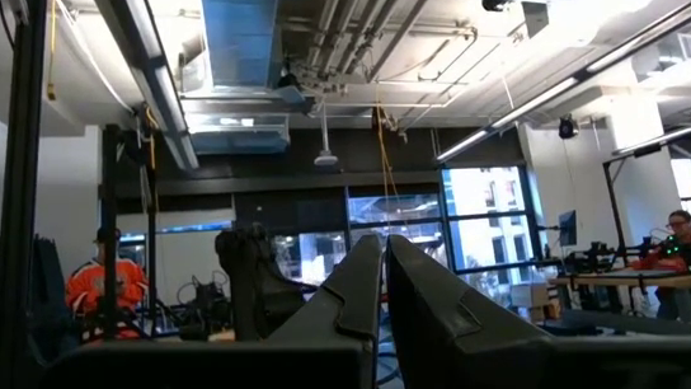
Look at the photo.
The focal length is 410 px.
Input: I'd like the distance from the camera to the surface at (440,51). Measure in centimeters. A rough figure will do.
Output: 402 centimeters from the camera.
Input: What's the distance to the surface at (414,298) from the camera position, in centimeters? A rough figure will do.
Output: Somewhere near 7 centimeters.
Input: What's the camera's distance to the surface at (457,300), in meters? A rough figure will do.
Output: It's about 0.07 meters away.
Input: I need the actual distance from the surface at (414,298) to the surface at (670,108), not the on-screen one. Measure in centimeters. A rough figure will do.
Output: Around 652 centimeters.
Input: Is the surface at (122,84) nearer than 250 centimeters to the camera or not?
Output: Nope.
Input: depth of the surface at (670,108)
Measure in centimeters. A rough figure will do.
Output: I'd say 505 centimeters.
